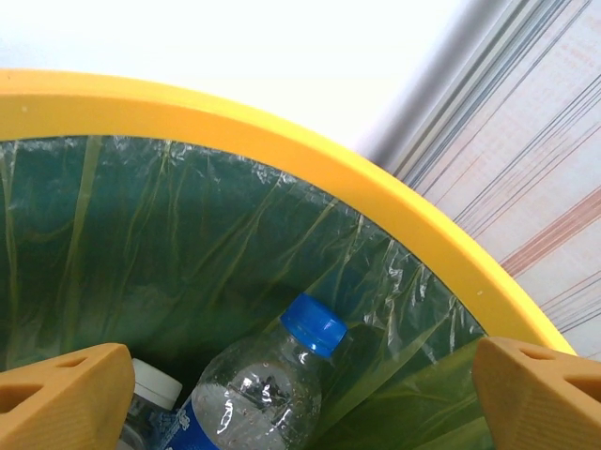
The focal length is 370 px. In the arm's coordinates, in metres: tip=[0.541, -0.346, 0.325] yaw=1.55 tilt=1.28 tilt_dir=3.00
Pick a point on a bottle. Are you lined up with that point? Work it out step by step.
Bottle: pixel (255, 398)
Where the gripper would land if it went straight down: (222, 446)
Gap right in the image ~ 0.011 m
Gap up in the image ~ 0.018 m
Image right, in the arm's axes = (cos(yaw), sin(yaw)) = (cos(1.55), sin(1.55)) = (0.021, 1.000)
Image up, in the arm's axes = (-sin(yaw), cos(yaw)) = (-1.000, 0.021)
Move = gap right * image right + gap up * image up = 0.011 * (0.021, 1.000) + 0.018 * (-1.000, 0.021) = (-0.018, 0.011) m
New position = tip + move = (0.541, -0.346) + (-0.018, 0.011) = (0.523, -0.335) m
Length of the move = sqrt((-0.018)**2 + 0.011**2) = 0.021 m
Lined up (within 0.02 m)? 0.021 >= 0.02, so no
